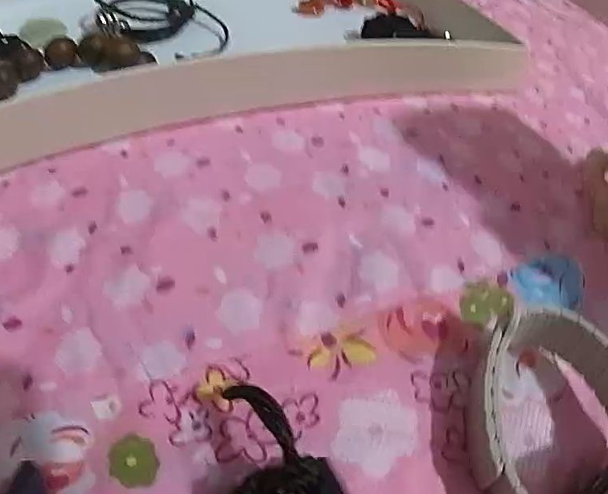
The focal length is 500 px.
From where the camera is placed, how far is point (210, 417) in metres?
0.129

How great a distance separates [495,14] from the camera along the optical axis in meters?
0.388

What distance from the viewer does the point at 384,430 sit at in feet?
0.439

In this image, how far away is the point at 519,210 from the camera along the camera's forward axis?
0.696 feet

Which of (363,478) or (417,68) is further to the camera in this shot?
(417,68)

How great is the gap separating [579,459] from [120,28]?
11.88 inches

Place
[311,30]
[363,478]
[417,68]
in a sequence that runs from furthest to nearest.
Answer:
1. [311,30]
2. [417,68]
3. [363,478]

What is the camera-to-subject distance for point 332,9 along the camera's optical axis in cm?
33.5

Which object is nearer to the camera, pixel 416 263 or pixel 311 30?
pixel 416 263

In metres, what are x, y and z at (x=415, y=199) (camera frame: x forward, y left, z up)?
(0.203, -0.046, 0.020)

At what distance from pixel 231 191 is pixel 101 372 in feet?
0.288

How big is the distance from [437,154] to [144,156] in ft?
0.435

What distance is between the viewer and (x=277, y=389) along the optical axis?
0.138 meters

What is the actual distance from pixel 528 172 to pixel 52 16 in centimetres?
31.9

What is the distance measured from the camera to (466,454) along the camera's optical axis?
132mm

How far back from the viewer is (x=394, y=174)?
21.2 centimetres

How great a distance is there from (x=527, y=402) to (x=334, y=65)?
166mm

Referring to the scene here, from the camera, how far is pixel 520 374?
152 mm

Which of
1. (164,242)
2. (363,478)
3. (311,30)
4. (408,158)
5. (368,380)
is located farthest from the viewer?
(311,30)

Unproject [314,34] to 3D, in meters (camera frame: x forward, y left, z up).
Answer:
(0.298, -0.013, 0.135)

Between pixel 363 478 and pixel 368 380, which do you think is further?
pixel 368 380

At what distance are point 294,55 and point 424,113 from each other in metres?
0.078

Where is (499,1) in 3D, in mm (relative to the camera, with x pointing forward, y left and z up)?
(414, -202, 241)
